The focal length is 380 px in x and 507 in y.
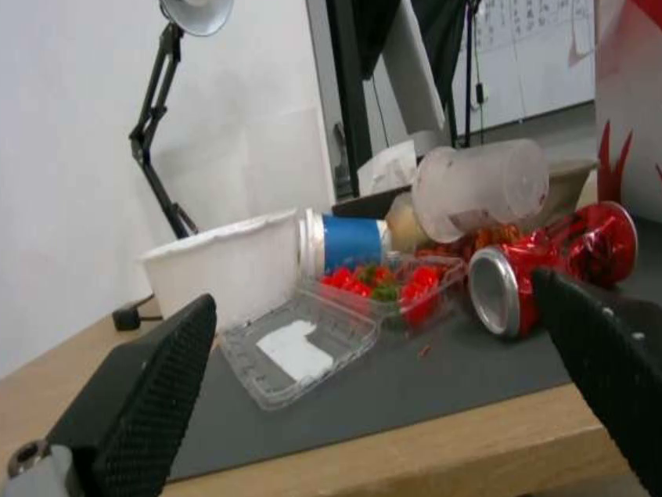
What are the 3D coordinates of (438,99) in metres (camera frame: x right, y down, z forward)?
(0.370, -0.378, 1.298)

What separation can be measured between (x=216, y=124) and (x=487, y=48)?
2.263 metres

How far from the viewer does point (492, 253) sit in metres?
0.278

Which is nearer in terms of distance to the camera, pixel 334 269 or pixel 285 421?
pixel 285 421

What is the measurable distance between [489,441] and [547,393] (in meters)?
0.050

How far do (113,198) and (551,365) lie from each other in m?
0.875

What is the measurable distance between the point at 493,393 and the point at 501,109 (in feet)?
8.775

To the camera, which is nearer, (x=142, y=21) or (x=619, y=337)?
(x=619, y=337)

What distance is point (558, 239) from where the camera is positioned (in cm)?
32.3

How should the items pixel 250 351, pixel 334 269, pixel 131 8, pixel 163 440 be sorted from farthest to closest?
1. pixel 131 8
2. pixel 334 269
3. pixel 250 351
4. pixel 163 440

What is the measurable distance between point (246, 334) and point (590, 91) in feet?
9.589

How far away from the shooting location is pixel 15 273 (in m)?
0.857

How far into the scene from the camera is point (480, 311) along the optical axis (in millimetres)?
304

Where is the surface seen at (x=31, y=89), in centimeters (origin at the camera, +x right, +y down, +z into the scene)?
(-63.3, -25.2, 81.8)

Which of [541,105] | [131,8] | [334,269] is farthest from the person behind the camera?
[541,105]

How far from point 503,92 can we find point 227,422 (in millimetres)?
2732

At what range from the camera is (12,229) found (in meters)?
0.847

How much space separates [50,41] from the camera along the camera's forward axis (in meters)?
0.809

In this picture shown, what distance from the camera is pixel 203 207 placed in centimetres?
84.4

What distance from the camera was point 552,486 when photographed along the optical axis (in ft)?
0.599

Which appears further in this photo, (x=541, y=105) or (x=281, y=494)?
(x=541, y=105)

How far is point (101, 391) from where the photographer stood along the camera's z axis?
0.243 ft

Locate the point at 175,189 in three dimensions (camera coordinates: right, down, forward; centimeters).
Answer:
(-33.7, -9.5, 84.0)
